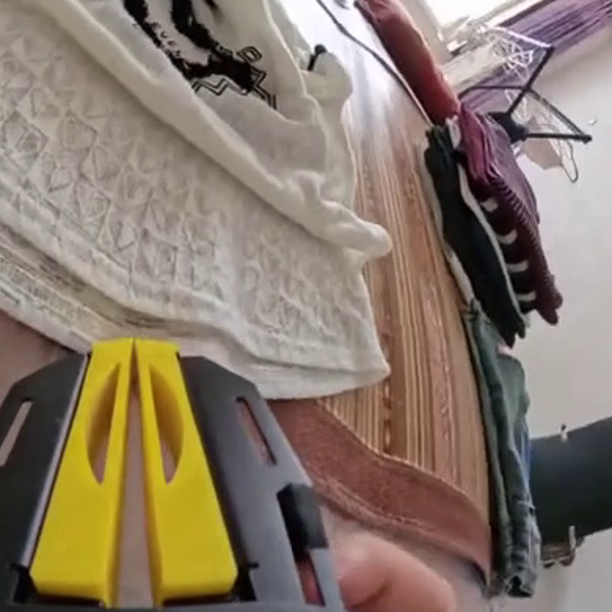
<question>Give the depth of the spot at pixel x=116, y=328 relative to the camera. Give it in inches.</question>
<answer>8.1</answer>
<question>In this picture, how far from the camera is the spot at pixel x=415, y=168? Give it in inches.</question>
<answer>38.1</answer>
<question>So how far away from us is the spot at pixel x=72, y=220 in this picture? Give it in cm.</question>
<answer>19.6</answer>
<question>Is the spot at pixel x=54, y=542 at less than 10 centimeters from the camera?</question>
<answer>Yep</answer>
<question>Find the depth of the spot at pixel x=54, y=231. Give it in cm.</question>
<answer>18.4</answer>
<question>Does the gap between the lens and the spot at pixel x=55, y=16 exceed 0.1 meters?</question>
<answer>Yep</answer>
